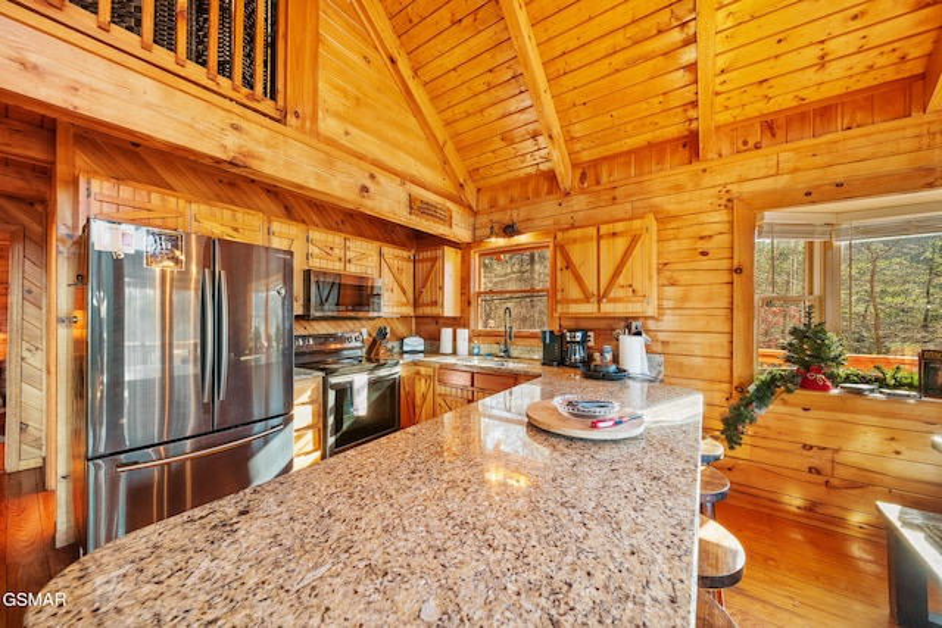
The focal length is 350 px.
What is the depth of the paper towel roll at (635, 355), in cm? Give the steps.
Edges: (633, 335), (633, 375)
Real span ≈ 30.0 cm
Span in pixels = 375 − 335 = 40 px
Depth = focal length × real span / span in pixels = 350 × 30.0 / 40 = 262.5 cm
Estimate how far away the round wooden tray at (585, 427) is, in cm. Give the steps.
Edges: (526, 411), (644, 430)
Real span ≈ 39.4 cm
Span in pixels = √((644 − 526)² + (430 − 411)²) = 120 px
Depth = focal length × real span / span in pixels = 350 × 39.4 / 120 = 114.9 cm
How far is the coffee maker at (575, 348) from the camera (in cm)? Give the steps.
Edges: (575, 329), (575, 366)
Real span ≈ 32.0 cm
Span in pixels = 366 − 329 = 37 px
Depth = focal length × real span / span in pixels = 350 × 32.0 / 37 = 302.7 cm
